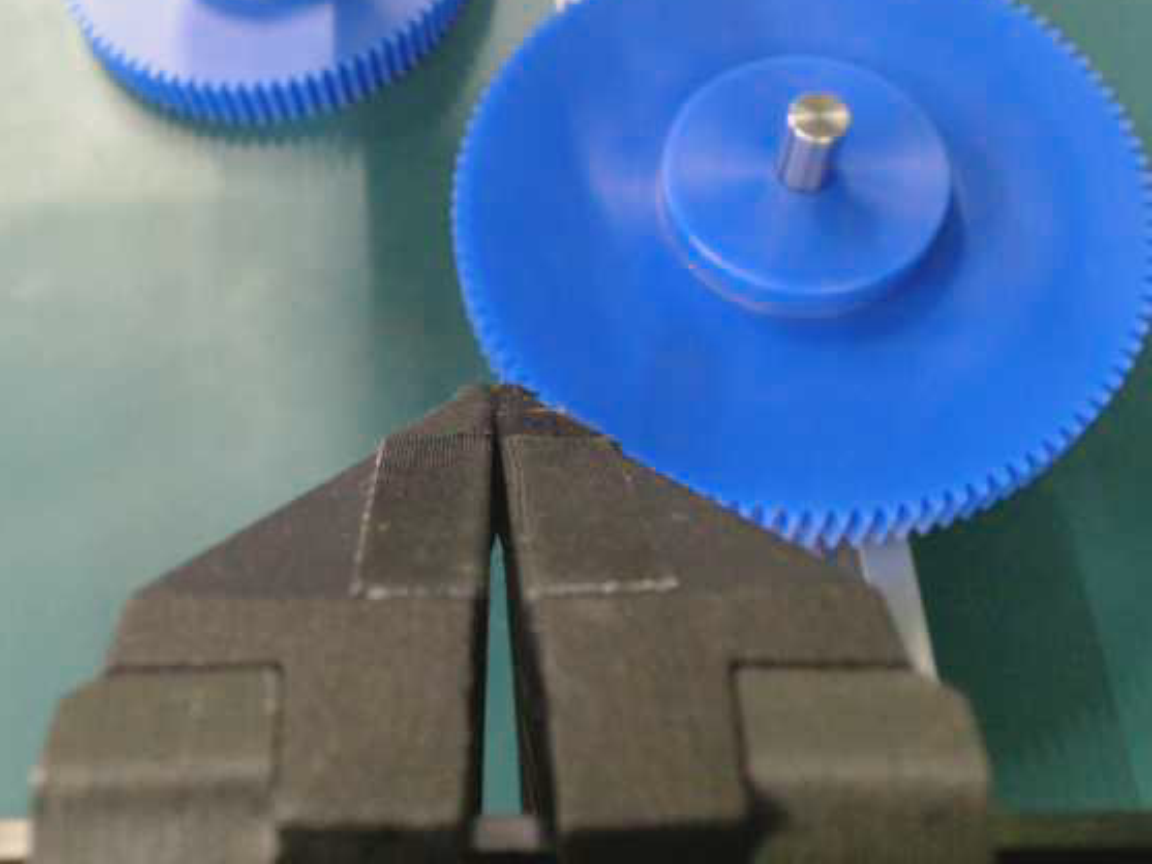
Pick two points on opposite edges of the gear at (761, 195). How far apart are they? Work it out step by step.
True size ≈ 14.5 cm
Opposite edges: (510, 64), (1119, 381)
Apparent size = sqrt((1119 - 510)^2 + (381 - 64)^2) = 687 px
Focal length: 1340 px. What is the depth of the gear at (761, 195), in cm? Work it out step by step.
Depth = focal length * true size / apparent size = 1340 * 14.5 / 687 = 28.3 cm
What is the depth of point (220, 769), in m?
0.08
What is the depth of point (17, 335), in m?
0.34
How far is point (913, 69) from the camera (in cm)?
29.8
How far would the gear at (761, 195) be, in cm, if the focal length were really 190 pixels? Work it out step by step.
Depth = focal length * true size / apparent size = 190 * 14.5 / 687 = 4.0 cm
